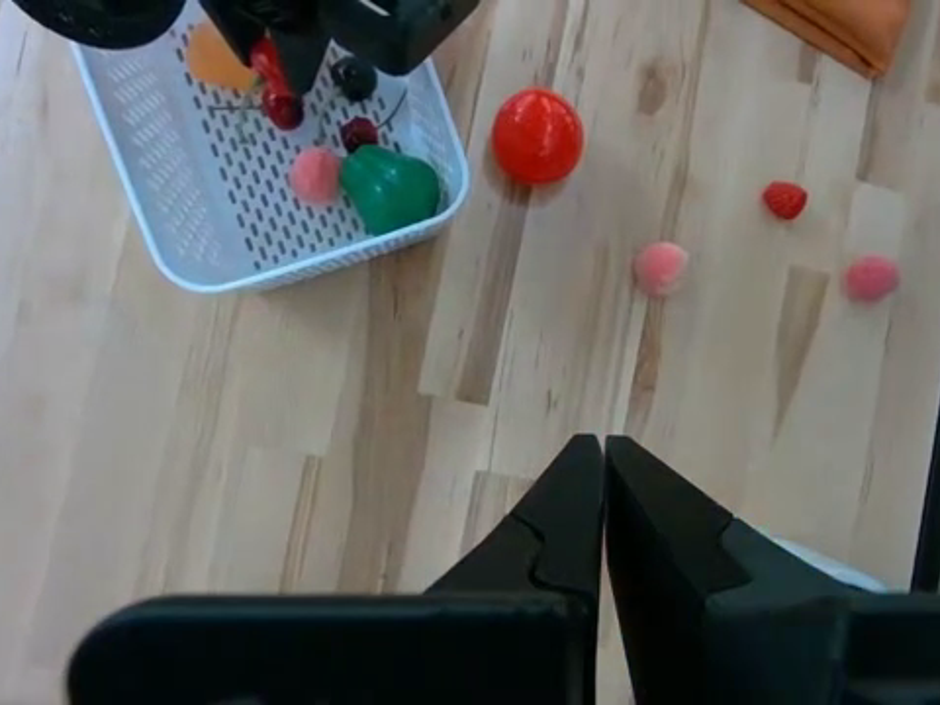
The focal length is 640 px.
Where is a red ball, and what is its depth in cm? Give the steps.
Location: (539, 130)
Opposite edges: (537, 89), (537, 183)
Size in pixels = 183 - 89 = 94 px
Actual size ~ 5.3 cm
Depth = focal length * actual size / size in pixels = 640 * 5.3 / 94 = 36.1 cm
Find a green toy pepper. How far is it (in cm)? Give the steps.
Location: (390, 185)
Opposite edges: (350, 197), (432, 170)
Size in pixels = sqrt((432 - 350)**2 + (197 - 170)**2) = 86 px
Actual size ~ 4.8 cm
Depth = focal length * actual size / size in pixels = 640 * 4.8 / 86 = 35.7 cm
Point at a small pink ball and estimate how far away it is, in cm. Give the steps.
Location: (318, 165)
Opposite edges: (314, 147), (314, 204)
Size in pixels = 204 - 147 = 57 px
Actual size ~ 3.1 cm
Depth = focal length * actual size / size in pixels = 640 * 3.1 / 57 = 34.8 cm
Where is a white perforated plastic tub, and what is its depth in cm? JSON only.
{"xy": [234, 235], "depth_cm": 36.3}
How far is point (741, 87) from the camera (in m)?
0.43
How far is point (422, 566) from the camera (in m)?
0.38
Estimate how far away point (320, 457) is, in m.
0.37
